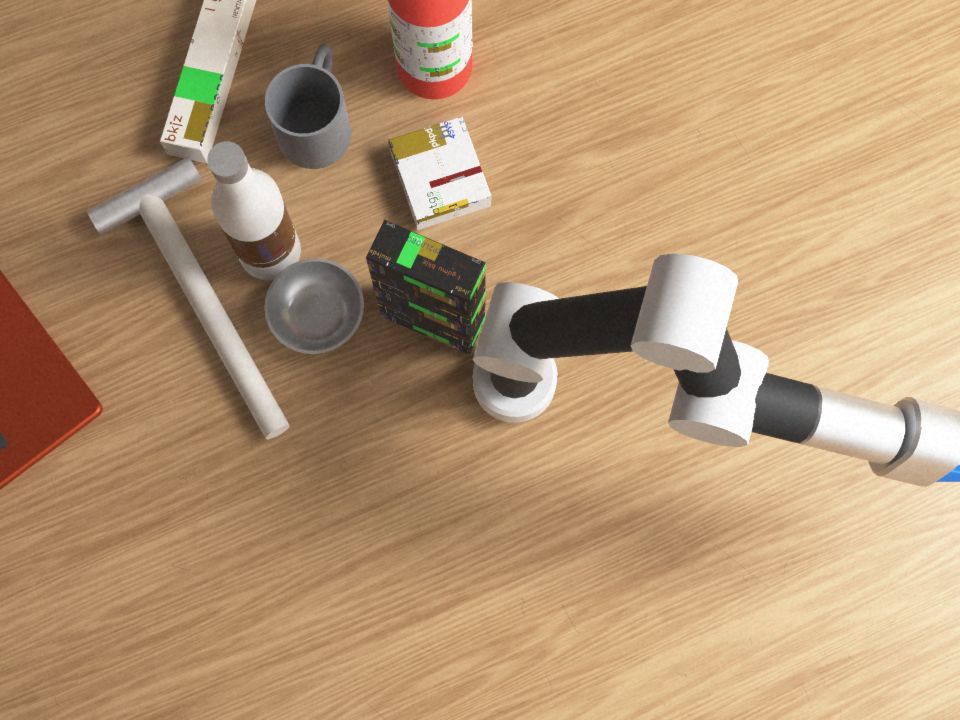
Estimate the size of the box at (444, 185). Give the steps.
Actual size ~ 9.2 cm
Edge pixels: (425, 128), (455, 217)
Apparent size = sqrt((455 - 425)**2 + (217 - 128)**2) = 94 px
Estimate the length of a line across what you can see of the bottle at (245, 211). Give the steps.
Actual size ~ 5.7 cm
Edge pixels: (220, 225), (279, 193)
Apparent size = sqrt((279 - 220)**2 + (225 - 193)**2) = 67 px
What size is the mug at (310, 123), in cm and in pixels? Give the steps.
Actual size ~ 10.1 cm
Edge pixels: (294, 65), (322, 167)
Apparent size = sqrt((322 - 294)**2 + (167 - 65)**2) = 106 px
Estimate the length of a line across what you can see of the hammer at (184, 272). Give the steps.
Actual size ~ 28.2 cm
Edge pixels: (137, 183), (273, 437)
Apparent size = sqrt((273 - 137)**2 + (437 - 183)**2) = 288 px
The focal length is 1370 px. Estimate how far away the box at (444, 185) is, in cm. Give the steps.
Distance from the camera = focal length * actual size / apparent size = 1370 * 9.2 / 94 = 134.1 cm
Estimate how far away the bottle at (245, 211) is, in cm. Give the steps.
Distance from the camera = focal length * actual size / apparent size = 1370 * 5.7 / 67 = 116.6 cm
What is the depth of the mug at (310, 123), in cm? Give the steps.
Distance from the camera = focal length * actual size / apparent size = 1370 * 10.1 / 106 = 130.5 cm
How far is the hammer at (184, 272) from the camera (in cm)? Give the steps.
Distance from the camera = focal length * actual size / apparent size = 1370 * 28.2 / 288 = 134.1 cm
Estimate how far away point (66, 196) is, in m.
1.34
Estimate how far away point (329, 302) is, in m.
1.31
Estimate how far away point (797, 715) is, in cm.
121.8
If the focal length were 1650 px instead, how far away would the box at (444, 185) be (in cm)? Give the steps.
Distance from the camera = focal length * actual size / apparent size = 1650 * 9.2 / 94 = 161.5 cm
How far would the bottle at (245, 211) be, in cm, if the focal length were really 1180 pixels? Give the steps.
Distance from the camera = focal length * actual size / apparent size = 1180 * 5.7 / 67 = 100.4 cm
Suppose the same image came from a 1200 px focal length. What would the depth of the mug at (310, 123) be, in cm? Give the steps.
Distance from the camera = focal length * actual size / apparent size = 1200 * 10.1 / 106 = 114.3 cm
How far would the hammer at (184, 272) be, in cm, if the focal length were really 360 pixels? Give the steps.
Distance from the camera = focal length * actual size / apparent size = 360 * 28.2 / 288 = 35.2 cm
